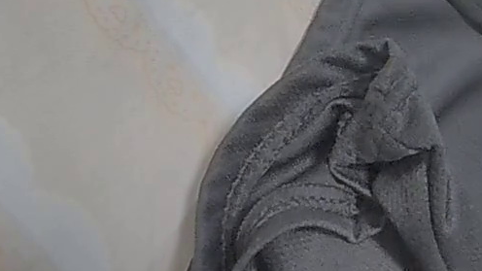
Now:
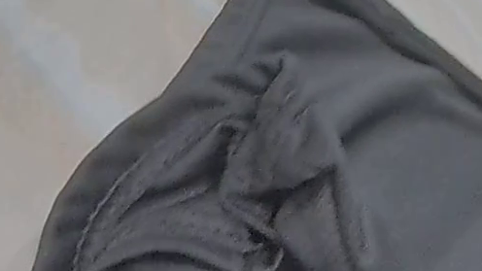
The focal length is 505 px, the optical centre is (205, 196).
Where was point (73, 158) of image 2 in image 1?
[216, 136]
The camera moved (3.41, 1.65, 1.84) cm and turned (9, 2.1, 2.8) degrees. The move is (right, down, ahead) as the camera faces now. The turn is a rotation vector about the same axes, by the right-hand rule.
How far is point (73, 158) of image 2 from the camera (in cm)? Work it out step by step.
In image 1: (216, 136)
Lens distortion: small
With the camera's turn undone = (216, 136) rotated by (-9, -2.1, -2.8) degrees = (196, 216)
Parallax in x = 196 - 73 = 123 px
Pixels from centre = 196 - 205 = -9 px
Depth = (focal length * move right - pixels from centre * move ahead) / parallax = (505 * 3.41 - (-9) * 1.84) / 123 = (1722.05 - (-16.56)) / 123 = 1738.61 / 123 = 14.1 cm
